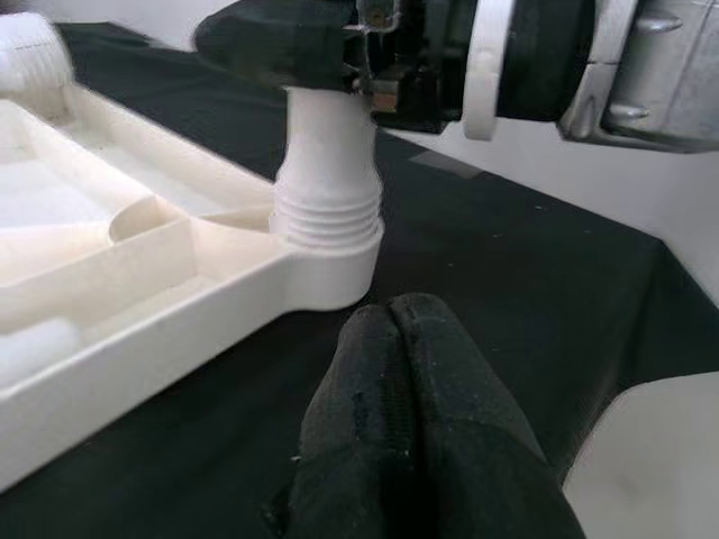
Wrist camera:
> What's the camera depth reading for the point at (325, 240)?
201 mm
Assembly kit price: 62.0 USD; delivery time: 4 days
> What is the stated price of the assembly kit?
62.0 USD
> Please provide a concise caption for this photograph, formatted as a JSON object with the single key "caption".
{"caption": "Robotic equipment beside a white plastic frame on a black-covered surface"}
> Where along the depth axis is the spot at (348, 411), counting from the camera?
63 mm
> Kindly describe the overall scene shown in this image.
A white plastic frame with raised ribs and cylindrical parts rests on a surface covered in black material. A robotic arm with black and silver sections reaches in from the upper right, over a ridged white cylinder at the corner of the frame. Dark gripper fingers extend into view from the bottom, and a pale wall is visible in the background.
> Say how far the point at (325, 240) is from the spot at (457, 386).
143 mm
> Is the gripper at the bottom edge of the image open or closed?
The gripper at the bottom edge is closed.
